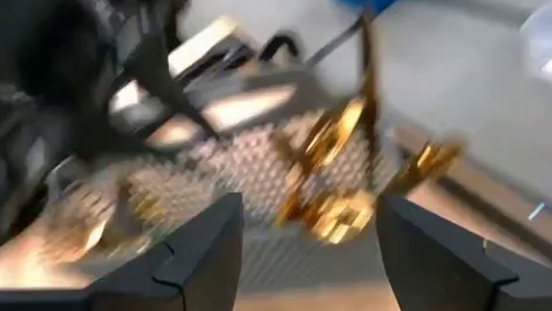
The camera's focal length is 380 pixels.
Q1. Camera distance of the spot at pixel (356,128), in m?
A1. Roughly 0.280 metres.

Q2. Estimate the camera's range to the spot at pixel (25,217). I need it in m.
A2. The spot at pixel (25,217) sits about 0.592 metres away.

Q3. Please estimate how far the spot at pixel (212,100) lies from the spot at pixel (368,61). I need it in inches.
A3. About 4.7 inches apart.

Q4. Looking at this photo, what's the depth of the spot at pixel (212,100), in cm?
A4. Looks like 29.3 centimetres.

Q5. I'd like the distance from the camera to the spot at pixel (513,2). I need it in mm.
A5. 1736 millimetres.

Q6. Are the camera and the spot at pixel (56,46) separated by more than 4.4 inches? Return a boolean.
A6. true

